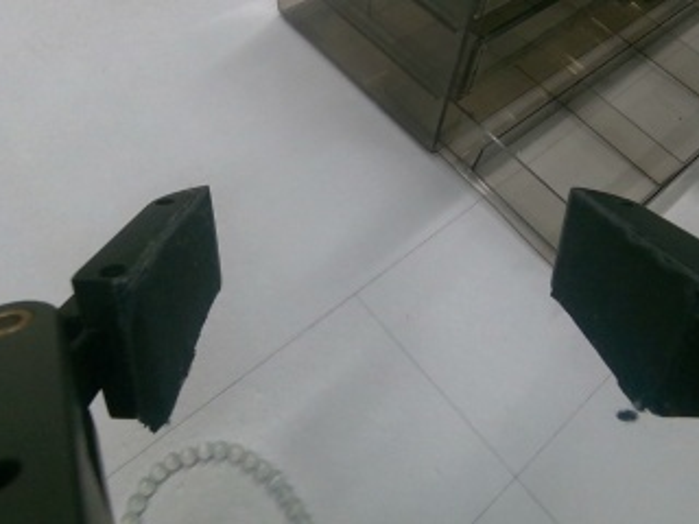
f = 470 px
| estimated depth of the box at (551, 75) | 26.2 cm |
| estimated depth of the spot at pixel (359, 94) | 25.2 cm |
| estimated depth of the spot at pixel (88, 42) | 26.1 cm |
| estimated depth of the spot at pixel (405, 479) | 16.9 cm |
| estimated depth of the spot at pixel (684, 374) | 7.4 cm |
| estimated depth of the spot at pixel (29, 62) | 25.2 cm |
